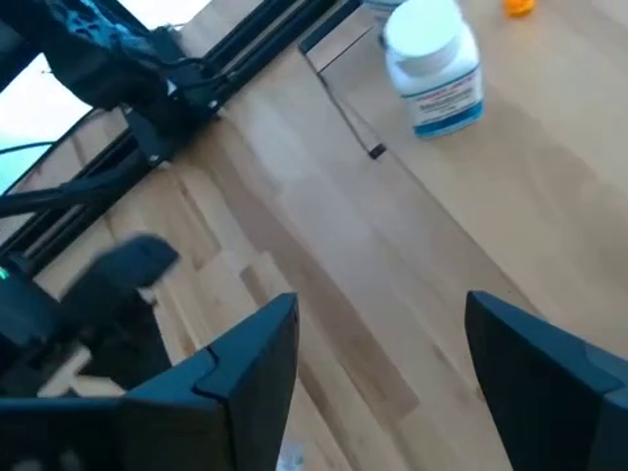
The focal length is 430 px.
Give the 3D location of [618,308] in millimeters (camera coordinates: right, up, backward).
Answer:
(163, -39, -213)

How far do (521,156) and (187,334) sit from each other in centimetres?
40.6

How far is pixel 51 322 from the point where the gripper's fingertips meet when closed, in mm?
189

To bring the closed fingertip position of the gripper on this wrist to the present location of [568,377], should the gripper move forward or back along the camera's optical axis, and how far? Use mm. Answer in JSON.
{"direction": "back", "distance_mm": 46}

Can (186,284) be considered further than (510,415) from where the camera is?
Yes

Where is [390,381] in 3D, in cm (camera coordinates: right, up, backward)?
(7.3, -13.8, -39.7)

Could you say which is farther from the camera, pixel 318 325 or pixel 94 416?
pixel 318 325

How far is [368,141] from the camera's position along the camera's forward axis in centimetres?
48.3

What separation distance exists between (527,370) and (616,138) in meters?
0.232

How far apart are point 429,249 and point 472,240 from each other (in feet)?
0.536

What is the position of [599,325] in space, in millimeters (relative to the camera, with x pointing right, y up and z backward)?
(153, -48, -214)

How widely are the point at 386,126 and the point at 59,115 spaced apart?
639 millimetres

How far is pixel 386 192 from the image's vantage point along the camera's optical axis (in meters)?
0.456

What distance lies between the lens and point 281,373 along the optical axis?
8.7 cm

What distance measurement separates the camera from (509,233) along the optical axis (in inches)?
9.73

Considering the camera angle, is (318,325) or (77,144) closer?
(318,325)

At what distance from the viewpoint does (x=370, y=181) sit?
18.40 inches

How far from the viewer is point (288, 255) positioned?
1.580 ft

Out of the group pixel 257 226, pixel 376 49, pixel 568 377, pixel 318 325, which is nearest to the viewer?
pixel 568 377

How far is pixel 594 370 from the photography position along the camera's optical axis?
0.204 feet

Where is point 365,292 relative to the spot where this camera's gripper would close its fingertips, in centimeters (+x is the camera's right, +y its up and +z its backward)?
(3.4, -4.0, -32.5)

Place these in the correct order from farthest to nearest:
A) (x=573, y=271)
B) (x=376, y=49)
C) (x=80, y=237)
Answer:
1. (x=80, y=237)
2. (x=376, y=49)
3. (x=573, y=271)

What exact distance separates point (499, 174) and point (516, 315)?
0.199 meters

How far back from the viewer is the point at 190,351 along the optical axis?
49.6 centimetres

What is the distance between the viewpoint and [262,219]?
51.0 cm

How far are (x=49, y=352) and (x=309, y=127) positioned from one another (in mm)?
379

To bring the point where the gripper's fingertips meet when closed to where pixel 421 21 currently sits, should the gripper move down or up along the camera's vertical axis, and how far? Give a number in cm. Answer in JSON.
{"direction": "up", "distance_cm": 13.0}
